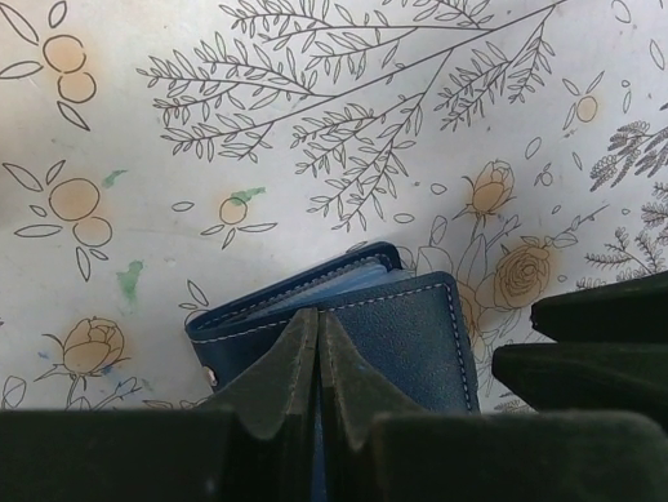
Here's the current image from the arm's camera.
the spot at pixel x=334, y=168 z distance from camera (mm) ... 158
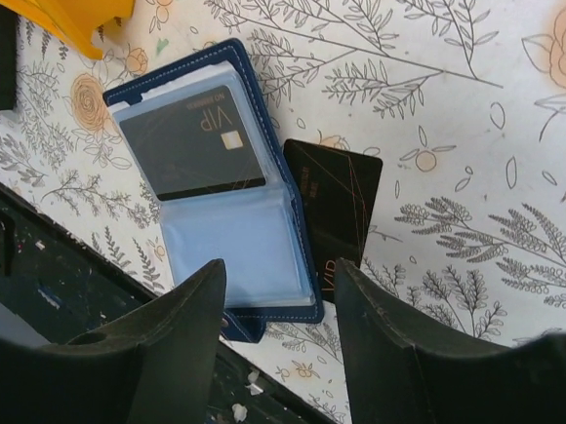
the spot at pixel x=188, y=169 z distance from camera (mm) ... 218
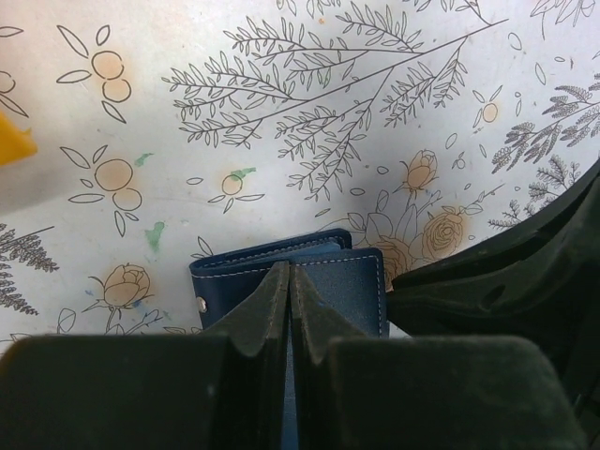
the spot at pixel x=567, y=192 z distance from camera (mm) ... 112
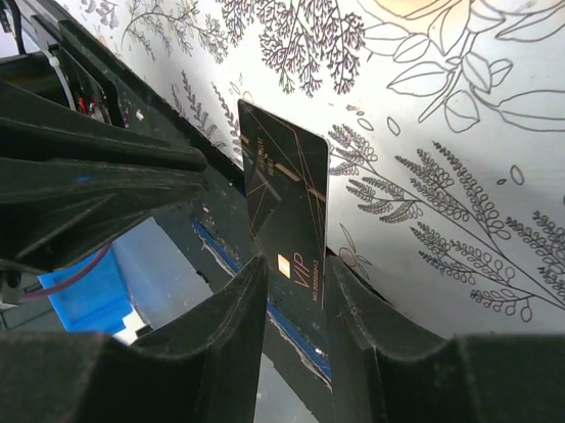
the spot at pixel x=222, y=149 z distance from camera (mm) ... 197
